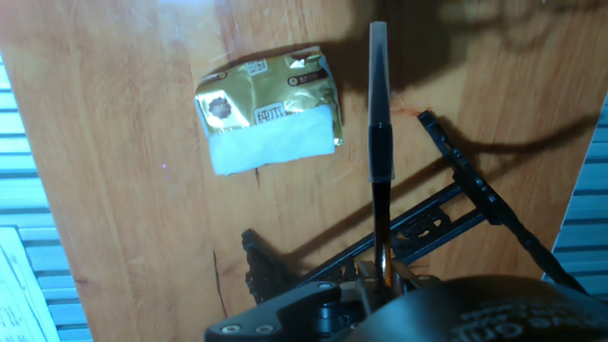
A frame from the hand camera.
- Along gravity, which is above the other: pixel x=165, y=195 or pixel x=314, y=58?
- pixel x=314, y=58
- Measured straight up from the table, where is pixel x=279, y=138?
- 2 in
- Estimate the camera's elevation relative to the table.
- 16 in
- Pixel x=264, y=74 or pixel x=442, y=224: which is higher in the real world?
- pixel x=442, y=224
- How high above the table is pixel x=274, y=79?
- 2 in
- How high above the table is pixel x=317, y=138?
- 2 in
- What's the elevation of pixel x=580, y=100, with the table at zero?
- 0 in
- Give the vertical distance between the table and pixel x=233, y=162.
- 2 in
